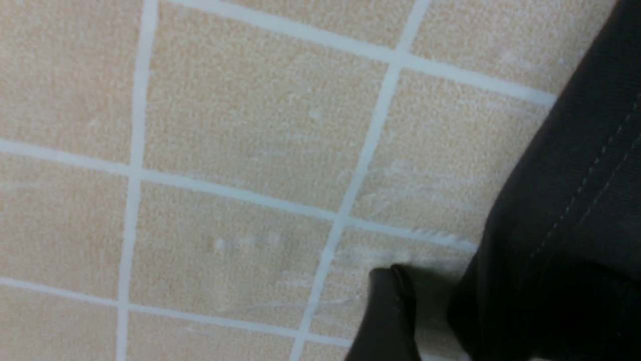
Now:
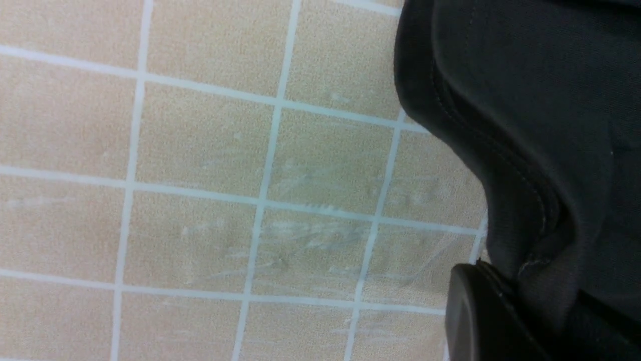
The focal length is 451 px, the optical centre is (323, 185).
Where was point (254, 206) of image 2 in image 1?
[329, 223]
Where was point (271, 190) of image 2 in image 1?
[360, 203]
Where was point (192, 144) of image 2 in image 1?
[236, 119]
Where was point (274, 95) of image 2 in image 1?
[392, 45]
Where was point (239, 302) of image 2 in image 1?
[291, 339]
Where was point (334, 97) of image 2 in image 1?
[507, 58]
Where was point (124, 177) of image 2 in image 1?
[126, 161]
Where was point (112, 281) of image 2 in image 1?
[114, 297]
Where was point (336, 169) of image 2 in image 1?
[476, 181]
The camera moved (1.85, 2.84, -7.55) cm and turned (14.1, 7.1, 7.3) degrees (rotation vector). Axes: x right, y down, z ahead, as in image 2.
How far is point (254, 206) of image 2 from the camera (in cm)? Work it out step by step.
Match in image 1: (329, 223)
Lens distortion: small
With the camera's turn undone = (329, 223) rotated by (-14.1, -7.1, -7.3) degrees = (284, 342)
Disparity in y = 342 - 206 = 136 px
Pixels from centre = 342 - 185 = 157 px
Depth = (focal length * move down - pixels from centre * move ahead) / disparity = (451 * 2.84 - 157 * (-7.55)) / 136 = (1280.84 - (-1185.35)) / 136 = 2466.19 / 136 = 18.1 cm
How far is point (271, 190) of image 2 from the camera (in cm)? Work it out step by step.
Match in image 1: (360, 203)
Lens distortion: small
With the camera's turn undone = (360, 203) rotated by (-14.1, -7.1, -7.3) degrees = (314, 316)
Disparity in y = 316 - 190 = 126 px
Pixels from centre = 316 - 185 = 131 px
Depth = (focal length * move down - pixels from centre * move ahead) / disparity = (451 * 2.84 - 131 * (-7.55)) / 126 = (1280.84 - (-989.05)) / 126 = 2269.89 / 126 = 18.0 cm
